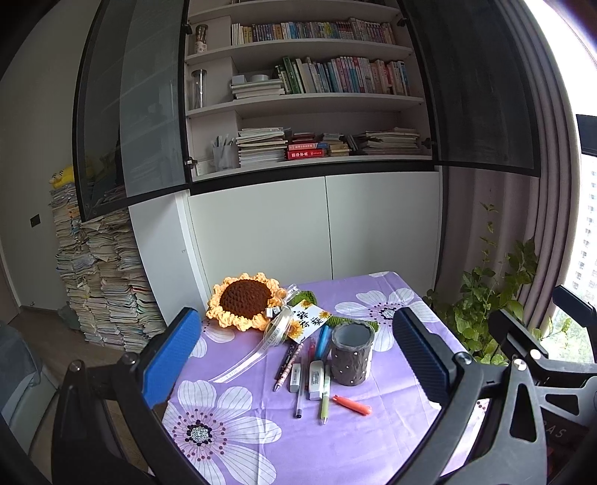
true distance the spot at column 122, row 181 to the spot at column 176, row 194 (inches)	14
the spot at column 248, row 359 z distance from camera (inches)	16
the spot at column 471, row 316 camera depth (inches)	21
the spot at column 122, row 181 camera depth (inches)	29
depth of the spot at column 213, row 118 (inches)	30
distance between the spot at column 213, row 118 and the spot at column 248, row 359 (inches)	33
foreground pick, the spot at column 346, row 236 vs the spot at column 176, row 194	spot at column 176, row 194
real distance the spot at column 346, row 236 to the spot at column 471, row 316 (inches)	22
